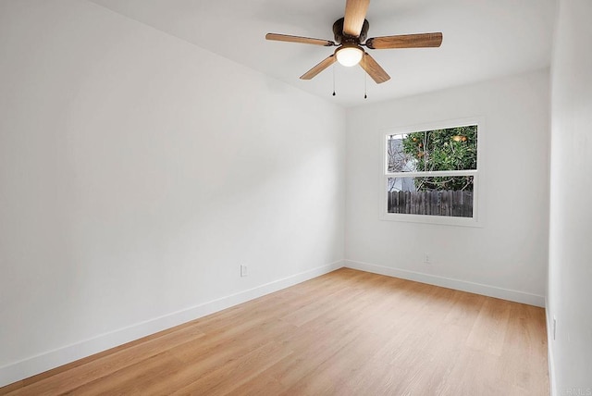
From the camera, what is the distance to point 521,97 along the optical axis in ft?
10.9

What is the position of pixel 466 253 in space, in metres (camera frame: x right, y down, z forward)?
(2.10, 0.68, 3.71)

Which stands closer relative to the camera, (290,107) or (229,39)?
(229,39)

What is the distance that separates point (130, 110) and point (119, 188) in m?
0.63

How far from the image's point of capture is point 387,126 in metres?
4.38

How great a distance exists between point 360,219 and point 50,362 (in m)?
3.83

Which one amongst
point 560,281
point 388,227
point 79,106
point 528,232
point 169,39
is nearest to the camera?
point 560,281

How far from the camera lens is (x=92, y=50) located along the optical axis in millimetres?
2219

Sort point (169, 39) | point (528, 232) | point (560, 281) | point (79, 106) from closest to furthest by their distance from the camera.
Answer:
point (560, 281), point (79, 106), point (169, 39), point (528, 232)

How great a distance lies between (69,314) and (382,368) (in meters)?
2.22

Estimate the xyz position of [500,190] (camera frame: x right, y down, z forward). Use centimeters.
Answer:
(236, -9, 347)

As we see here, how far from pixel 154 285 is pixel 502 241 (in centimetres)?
370

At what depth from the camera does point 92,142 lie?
223cm

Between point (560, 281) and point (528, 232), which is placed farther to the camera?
point (528, 232)

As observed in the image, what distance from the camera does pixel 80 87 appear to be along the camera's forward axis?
2172 mm

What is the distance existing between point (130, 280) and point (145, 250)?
0.85ft

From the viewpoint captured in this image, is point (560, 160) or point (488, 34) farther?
point (488, 34)

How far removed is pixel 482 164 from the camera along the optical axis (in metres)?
3.60

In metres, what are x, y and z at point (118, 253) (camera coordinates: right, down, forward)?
(-1.39, 0.44, 2.36)

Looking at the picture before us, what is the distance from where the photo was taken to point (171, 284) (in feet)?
8.83

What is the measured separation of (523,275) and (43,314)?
440cm

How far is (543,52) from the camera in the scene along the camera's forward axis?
283 centimetres

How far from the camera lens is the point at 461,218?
148 inches
